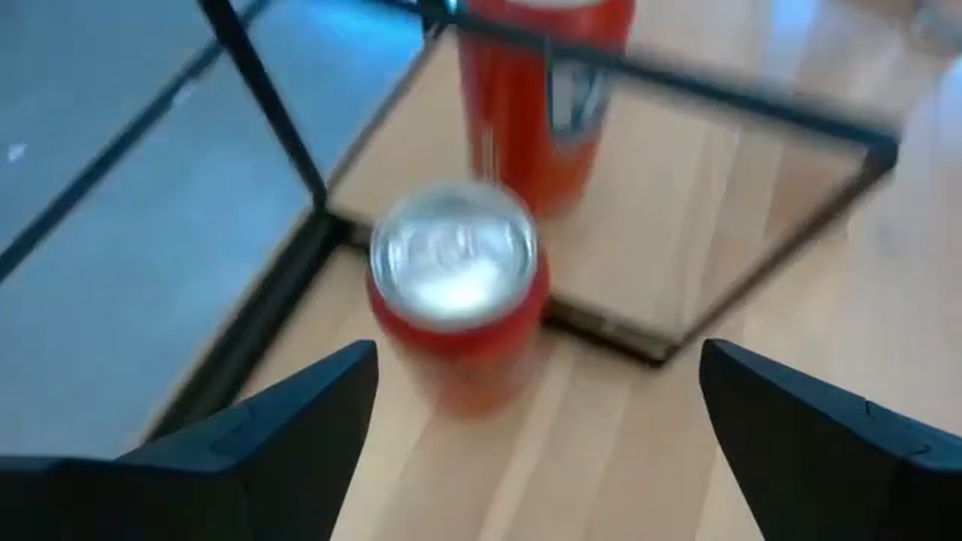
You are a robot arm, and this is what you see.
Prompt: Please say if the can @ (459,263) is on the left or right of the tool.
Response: left

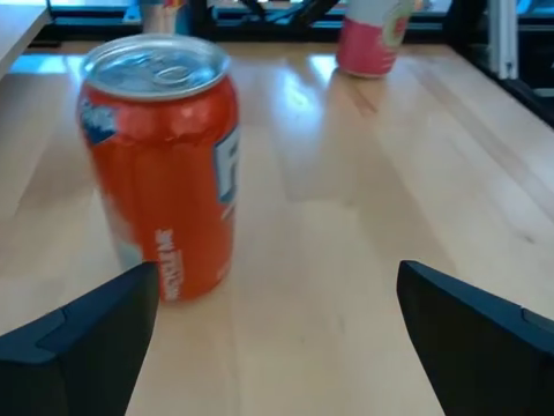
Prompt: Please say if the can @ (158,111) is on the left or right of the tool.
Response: left

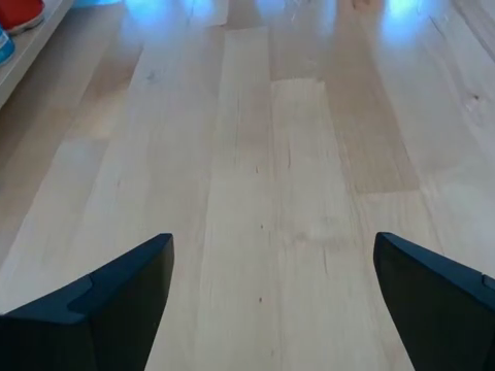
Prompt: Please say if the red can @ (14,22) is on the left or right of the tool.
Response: left

